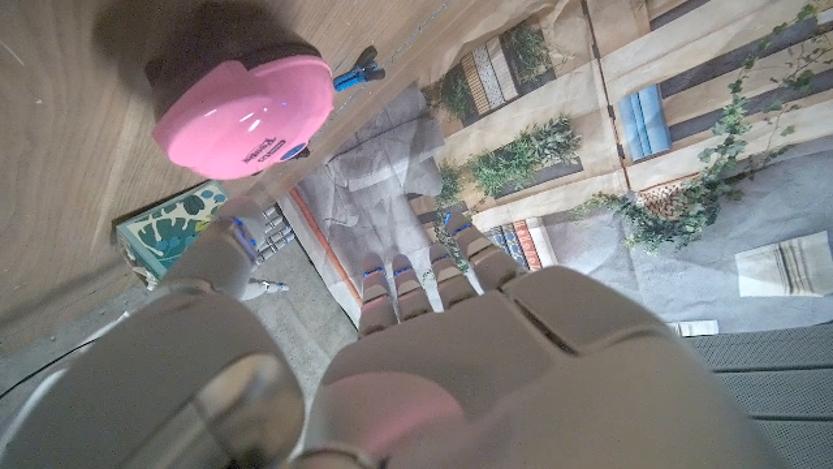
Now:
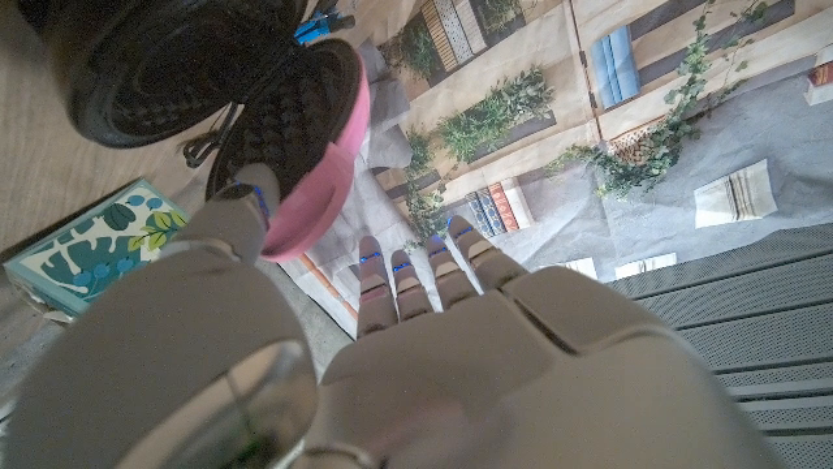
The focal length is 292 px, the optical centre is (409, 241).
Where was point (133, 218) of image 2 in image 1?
[202, 207]
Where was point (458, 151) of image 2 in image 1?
[486, 186]
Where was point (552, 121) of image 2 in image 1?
[579, 167]
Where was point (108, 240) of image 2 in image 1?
[183, 220]
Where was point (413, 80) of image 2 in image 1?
[448, 119]
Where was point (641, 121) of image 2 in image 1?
[672, 176]
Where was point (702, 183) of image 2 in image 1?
[745, 247]
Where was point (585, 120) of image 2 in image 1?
[612, 169]
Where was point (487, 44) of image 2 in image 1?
[518, 93]
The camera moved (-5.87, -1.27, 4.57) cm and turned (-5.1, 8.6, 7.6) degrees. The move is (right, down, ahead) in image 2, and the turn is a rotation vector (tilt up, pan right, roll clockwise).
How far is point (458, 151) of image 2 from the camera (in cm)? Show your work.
In image 1: (486, 186)
Lens distortion: small
With the camera's turn undone = (486, 186) rotated by (5.1, -8.6, -7.6) degrees = (432, 154)
Shift in x = 432 - 458 = -26 px
Pixels from centre = 432 - 409 = 23 px
Depth = (focal length × move right - pixels from centre × move ahead) / shift = (292 × (-5.87) - 23 × 4.57) / (-26) = (-1714.04 - 105.11) / (-26) = -1819.15 / (-26) = 70.0 cm
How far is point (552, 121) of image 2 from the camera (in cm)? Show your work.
In image 1: (579, 167)
Lens distortion: small, but non-square pixels can throw off triangulation
Estimated depth ≈ 62.6 cm
